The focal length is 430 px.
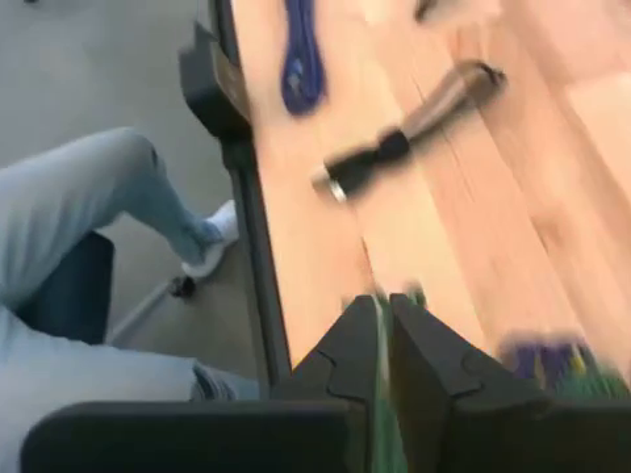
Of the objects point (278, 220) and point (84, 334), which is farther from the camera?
point (84, 334)

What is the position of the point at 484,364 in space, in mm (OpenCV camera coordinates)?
(28, 21, 68)

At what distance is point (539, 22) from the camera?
0.280 metres

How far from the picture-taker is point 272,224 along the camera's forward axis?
27.8 centimetres

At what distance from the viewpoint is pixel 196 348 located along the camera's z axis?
111.7cm

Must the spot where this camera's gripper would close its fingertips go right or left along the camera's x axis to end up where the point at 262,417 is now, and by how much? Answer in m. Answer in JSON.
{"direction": "left", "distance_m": 0.021}

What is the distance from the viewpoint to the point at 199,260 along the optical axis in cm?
115.2

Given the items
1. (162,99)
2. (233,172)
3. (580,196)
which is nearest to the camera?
(580,196)

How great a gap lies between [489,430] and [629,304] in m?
0.204

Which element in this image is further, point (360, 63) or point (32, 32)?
point (32, 32)

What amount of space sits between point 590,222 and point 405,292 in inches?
4.22

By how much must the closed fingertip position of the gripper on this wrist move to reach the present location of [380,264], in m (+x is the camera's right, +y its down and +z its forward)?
(0.021, -0.003, 0.138)

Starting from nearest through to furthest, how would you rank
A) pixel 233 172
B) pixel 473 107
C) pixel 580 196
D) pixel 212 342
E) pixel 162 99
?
pixel 580 196
pixel 473 107
pixel 233 172
pixel 212 342
pixel 162 99

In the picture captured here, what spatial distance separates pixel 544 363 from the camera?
5.71 inches

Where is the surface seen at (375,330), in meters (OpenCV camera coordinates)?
(0.012, 0.018, 0.082)

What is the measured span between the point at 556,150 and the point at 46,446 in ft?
0.894

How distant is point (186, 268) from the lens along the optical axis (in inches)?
46.51

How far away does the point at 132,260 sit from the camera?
50.48 inches

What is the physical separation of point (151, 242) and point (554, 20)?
121.1cm

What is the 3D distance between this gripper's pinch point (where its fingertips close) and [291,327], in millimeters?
146

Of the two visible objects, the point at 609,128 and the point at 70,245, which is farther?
the point at 70,245

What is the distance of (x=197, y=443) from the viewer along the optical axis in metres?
0.036

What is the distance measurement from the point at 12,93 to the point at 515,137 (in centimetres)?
222.8

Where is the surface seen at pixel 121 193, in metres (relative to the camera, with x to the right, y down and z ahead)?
(-0.346, -0.077, 0.785)

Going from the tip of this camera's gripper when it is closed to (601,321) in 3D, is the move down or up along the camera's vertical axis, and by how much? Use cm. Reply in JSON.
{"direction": "down", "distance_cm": 2.3}

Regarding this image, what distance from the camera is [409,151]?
0.866 feet

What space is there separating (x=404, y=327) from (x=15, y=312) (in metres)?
0.754
